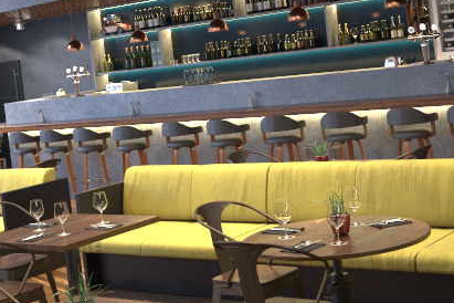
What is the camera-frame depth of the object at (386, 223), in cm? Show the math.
Opposite edges: (360, 224), (412, 220)
Real size across the view: about 28.7 cm
Apparent size = sqrt((412 - 360)^2 + (224 - 220)^2) = 52 px
Focal length: about 980 px
Distance = focal length * real size / apparent size = 980 * 28.7 / 52 = 540.9 cm
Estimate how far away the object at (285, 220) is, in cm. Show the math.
Opposite edges: (281, 199), (289, 238)
Real size across the view: about 22.1 cm
Apparent size = sqrt((289 - 281)^2 + (238 - 199)^2) = 40 px
Distance = focal length * real size / apparent size = 980 * 22.1 / 40 = 541.5 cm
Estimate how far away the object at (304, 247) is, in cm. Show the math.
Opposite edges: (284, 247), (323, 246)
Real size across the view: about 19.9 cm
Apparent size = sqrt((323 - 284)^2 + (247 - 246)^2) = 39 px
Distance = focal length * real size / apparent size = 980 * 19.9 / 39 = 500.1 cm
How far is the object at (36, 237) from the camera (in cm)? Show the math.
Opposite edges: (20, 241), (52, 233)
Real size across the view: about 21.2 cm
Apparent size = sqrt((52 - 20)^2 + (241 - 233)^2) = 33 px
Distance = focal length * real size / apparent size = 980 * 21.2 / 33 = 629.6 cm
